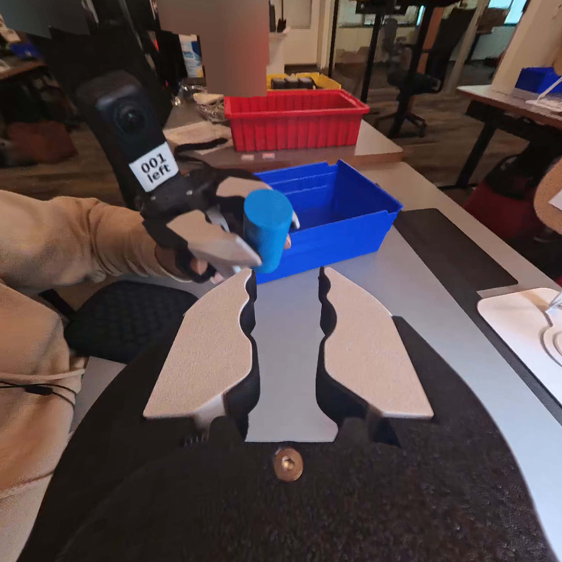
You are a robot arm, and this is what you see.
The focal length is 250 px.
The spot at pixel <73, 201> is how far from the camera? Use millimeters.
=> About 388 millimeters.
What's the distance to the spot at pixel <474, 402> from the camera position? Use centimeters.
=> About 6.3 centimeters.
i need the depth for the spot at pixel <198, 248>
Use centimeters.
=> About 17.5 centimeters.
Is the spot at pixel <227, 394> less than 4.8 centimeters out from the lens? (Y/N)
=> N.
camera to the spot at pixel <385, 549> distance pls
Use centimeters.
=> About 3.8 centimeters.
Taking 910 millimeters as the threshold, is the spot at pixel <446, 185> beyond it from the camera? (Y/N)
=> Y.
